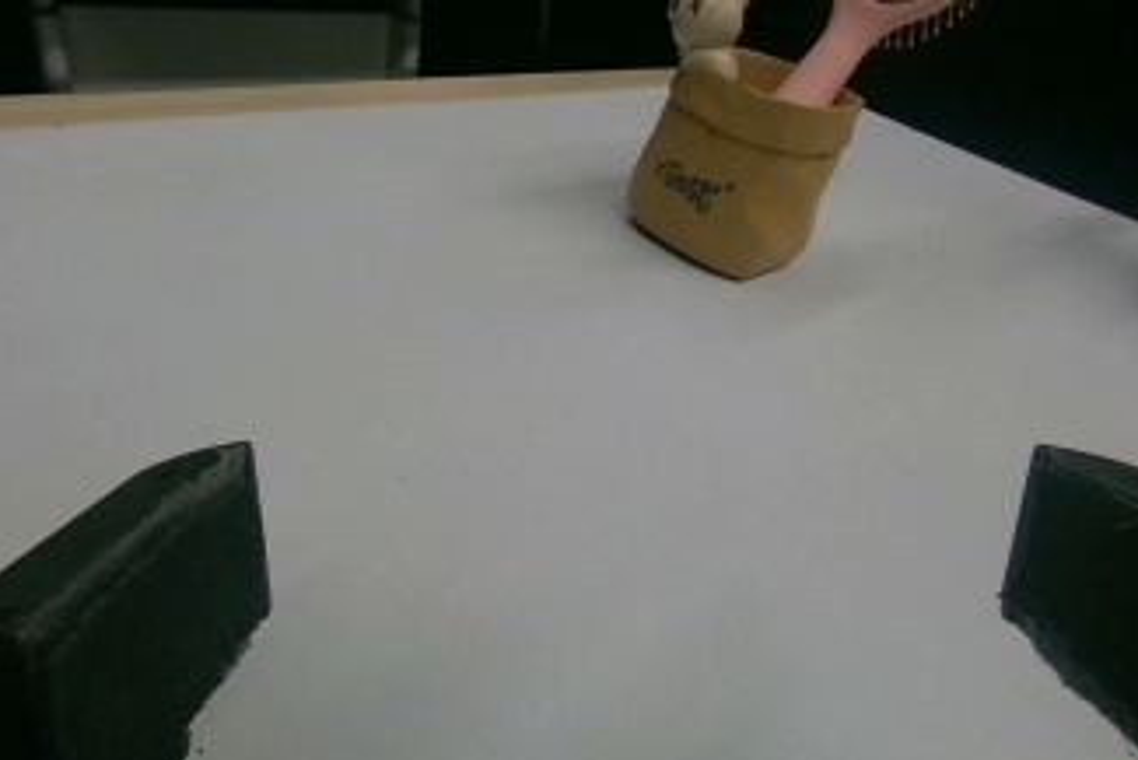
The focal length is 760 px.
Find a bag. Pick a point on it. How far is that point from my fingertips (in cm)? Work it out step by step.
Where the fingertips would meet: at (632, 470), depth ≈ 11.4 cm
Bag: at (740, 180), depth ≈ 30.7 cm
Ahead = object depth - fingertip depth = 30.7 - 11.4 = 19.3 cm
Right of the fingertips ≈ 6.0 cm
Down from the fingertips ≈ -10.5 cm
Distance = √(ahead² + right² + down²) = √(19.3² + 6.0² + (-10.5)²) = 22.8 cm
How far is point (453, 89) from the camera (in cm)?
52.5
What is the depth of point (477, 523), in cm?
19.5
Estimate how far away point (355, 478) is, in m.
0.199
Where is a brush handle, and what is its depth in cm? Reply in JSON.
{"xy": [849, 40], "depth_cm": 31.9}
